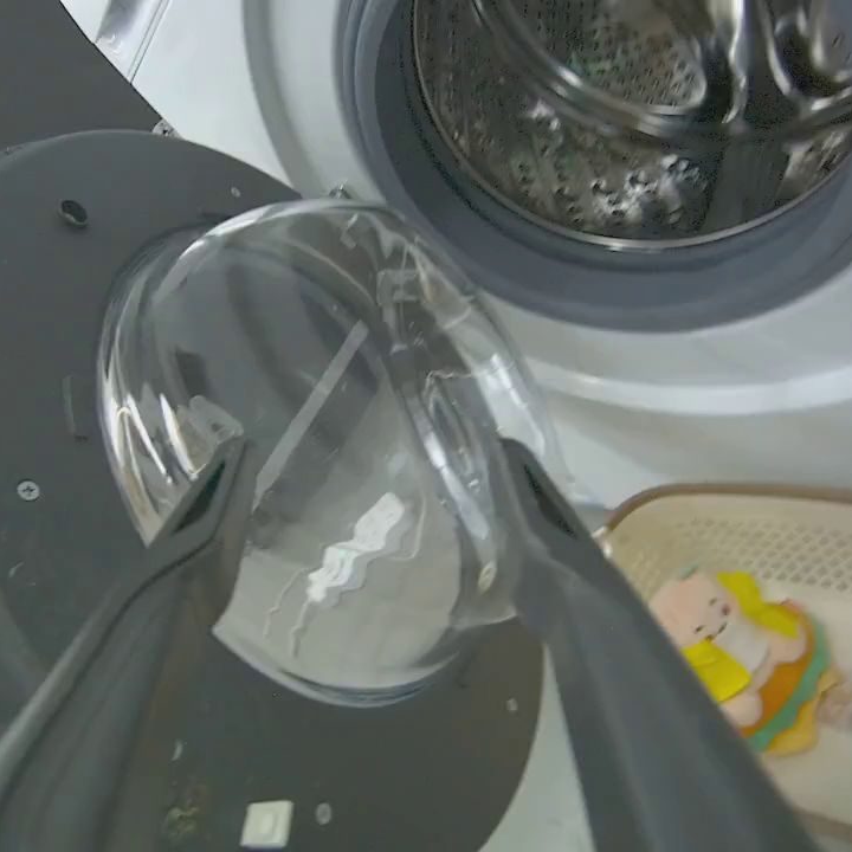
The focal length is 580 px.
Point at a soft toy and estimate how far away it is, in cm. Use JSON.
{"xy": [725, 664], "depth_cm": 45.2}
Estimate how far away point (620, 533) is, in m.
0.570
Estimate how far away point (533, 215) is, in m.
0.509
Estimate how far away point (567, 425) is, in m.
0.603
